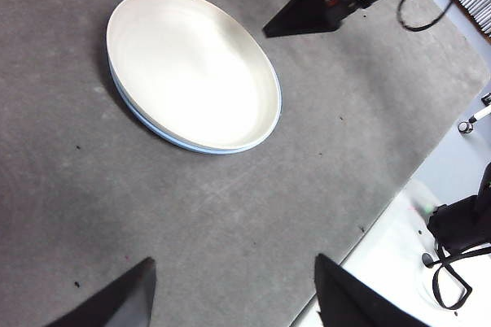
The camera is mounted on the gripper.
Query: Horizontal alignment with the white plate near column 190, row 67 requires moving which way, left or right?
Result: For the white plate near column 190, row 67, it's left.
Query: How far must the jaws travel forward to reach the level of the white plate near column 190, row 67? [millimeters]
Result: 348 mm along the approach axis.
